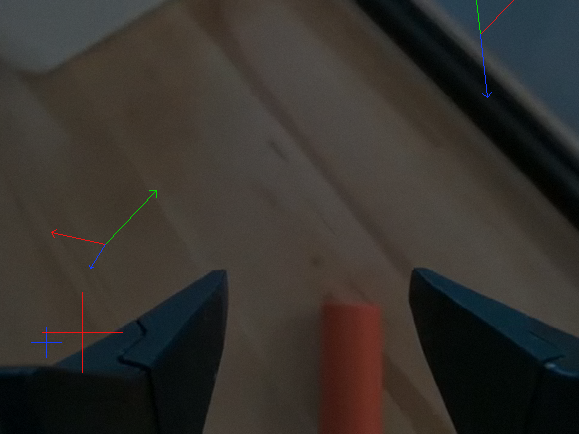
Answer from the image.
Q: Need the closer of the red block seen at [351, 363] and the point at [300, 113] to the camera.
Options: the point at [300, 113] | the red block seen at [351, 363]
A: the red block seen at [351, 363]
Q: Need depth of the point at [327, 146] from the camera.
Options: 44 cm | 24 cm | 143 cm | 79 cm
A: 24 cm
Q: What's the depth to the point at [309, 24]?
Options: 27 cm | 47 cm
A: 27 cm
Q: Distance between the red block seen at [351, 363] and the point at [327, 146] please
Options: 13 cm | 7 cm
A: 13 cm
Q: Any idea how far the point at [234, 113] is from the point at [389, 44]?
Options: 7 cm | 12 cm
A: 12 cm
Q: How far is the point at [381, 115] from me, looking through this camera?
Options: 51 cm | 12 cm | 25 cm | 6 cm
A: 25 cm
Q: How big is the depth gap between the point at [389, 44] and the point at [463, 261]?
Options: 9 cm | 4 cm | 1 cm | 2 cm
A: 4 cm
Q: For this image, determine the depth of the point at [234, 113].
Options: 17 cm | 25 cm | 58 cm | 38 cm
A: 25 cm
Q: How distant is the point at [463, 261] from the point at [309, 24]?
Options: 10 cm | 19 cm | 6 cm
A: 19 cm
